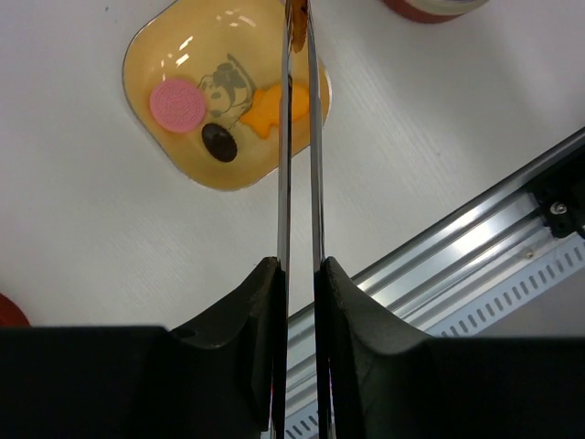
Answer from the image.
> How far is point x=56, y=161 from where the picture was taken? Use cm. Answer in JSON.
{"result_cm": 31.6}
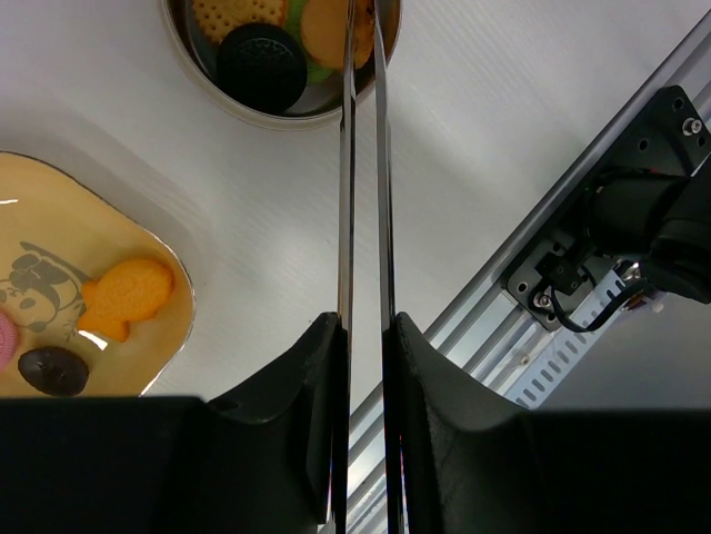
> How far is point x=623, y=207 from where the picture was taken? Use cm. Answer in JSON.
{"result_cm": 28.6}
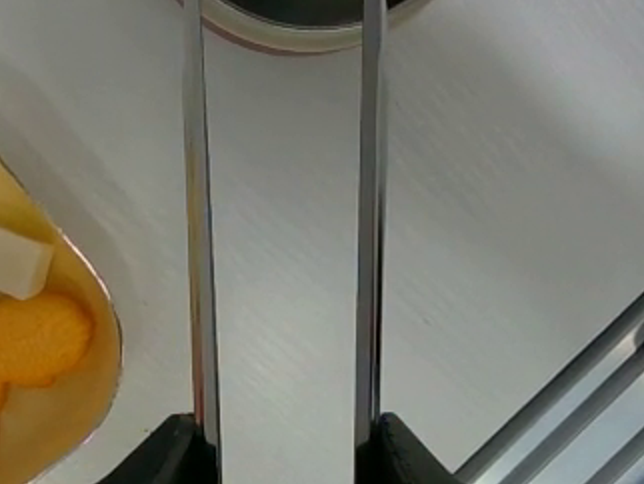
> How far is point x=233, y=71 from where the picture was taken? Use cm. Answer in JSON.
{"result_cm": 29.5}
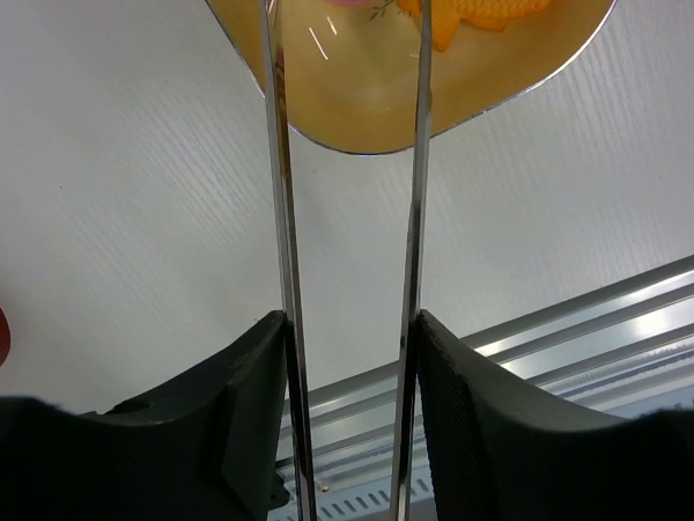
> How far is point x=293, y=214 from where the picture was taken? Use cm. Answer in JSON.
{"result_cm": 24.4}
